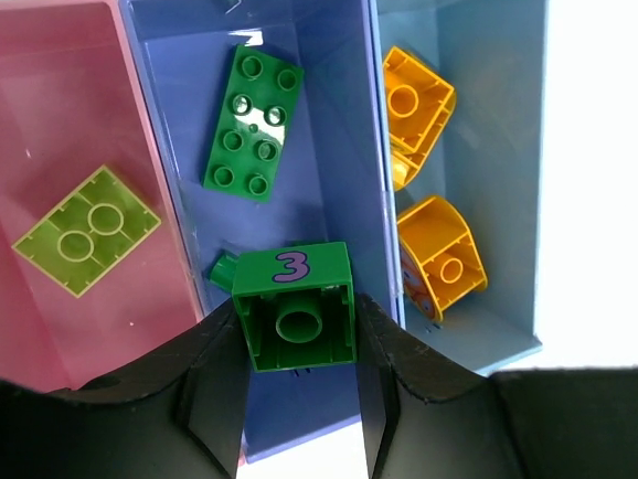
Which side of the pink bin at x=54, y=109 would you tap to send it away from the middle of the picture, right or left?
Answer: right
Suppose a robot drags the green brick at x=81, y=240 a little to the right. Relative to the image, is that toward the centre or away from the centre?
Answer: toward the centre
